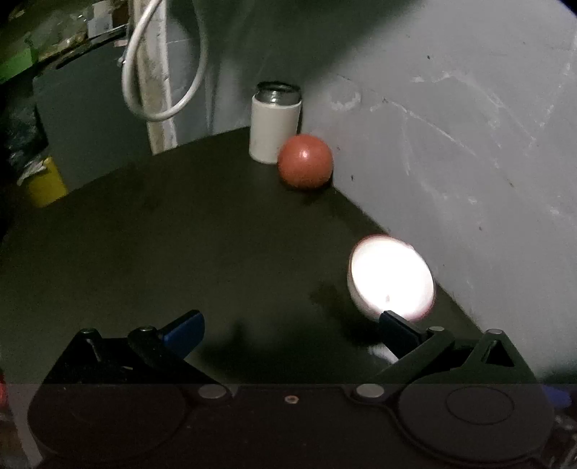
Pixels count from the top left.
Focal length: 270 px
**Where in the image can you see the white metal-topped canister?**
(276, 123)

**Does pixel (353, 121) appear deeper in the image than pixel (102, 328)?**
Yes

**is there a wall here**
Yes

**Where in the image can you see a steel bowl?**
Not in view

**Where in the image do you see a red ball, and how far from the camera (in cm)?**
(305, 166), 30.8 cm

